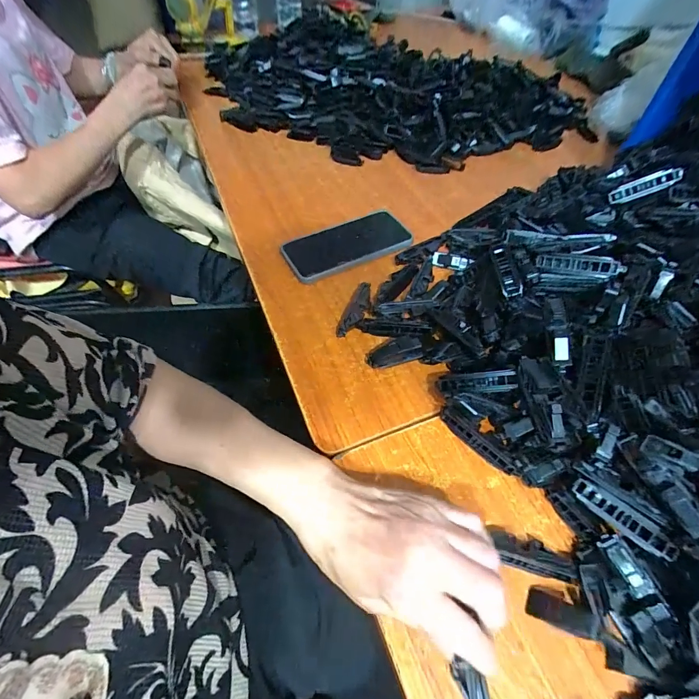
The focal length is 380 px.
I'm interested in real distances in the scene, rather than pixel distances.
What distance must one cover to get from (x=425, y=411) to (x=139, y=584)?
0.831ft

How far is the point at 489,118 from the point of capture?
0.708m

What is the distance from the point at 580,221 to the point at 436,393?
1.006 ft

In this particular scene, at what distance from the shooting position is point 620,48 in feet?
2.951

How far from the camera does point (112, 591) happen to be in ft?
0.650

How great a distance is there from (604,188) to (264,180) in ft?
1.604

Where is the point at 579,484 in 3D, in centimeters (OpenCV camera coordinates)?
(18.0, 10.6, 29.6)

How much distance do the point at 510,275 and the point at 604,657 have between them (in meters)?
0.331

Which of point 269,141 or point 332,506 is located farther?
point 269,141

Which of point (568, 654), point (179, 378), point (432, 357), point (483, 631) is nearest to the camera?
point (483, 631)

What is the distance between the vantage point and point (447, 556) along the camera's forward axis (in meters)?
0.232

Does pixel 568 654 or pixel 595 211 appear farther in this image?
pixel 595 211

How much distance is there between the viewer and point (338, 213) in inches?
21.19

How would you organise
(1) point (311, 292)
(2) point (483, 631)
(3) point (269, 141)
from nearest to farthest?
(2) point (483, 631) < (1) point (311, 292) < (3) point (269, 141)

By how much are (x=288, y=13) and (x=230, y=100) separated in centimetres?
46.2

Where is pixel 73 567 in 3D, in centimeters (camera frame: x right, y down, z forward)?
(-13.8, 10.9, 18.7)

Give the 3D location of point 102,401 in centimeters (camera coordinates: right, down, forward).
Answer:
(-18.3, 3.9, 27.9)

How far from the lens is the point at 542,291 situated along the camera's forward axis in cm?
38.8

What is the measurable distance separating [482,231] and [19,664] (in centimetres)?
54.5

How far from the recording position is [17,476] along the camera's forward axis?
182 millimetres

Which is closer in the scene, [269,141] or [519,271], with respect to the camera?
[519,271]

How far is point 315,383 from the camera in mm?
378

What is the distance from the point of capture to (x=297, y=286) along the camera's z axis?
0.456m
